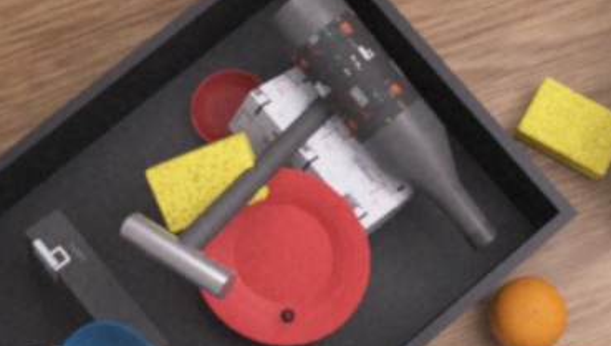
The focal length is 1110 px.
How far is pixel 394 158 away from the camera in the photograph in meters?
1.06

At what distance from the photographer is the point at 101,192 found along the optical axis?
118.3 cm

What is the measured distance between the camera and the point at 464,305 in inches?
41.06

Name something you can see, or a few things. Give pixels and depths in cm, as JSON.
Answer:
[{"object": "sponge", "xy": [572, 129], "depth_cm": 116.2}, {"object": "bottle", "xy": [375, 103], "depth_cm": 106.0}]

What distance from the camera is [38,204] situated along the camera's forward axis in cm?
118.0

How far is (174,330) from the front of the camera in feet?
3.79

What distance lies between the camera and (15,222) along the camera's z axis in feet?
3.86

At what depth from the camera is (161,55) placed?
1120 millimetres

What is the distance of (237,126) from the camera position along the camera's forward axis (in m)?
1.13
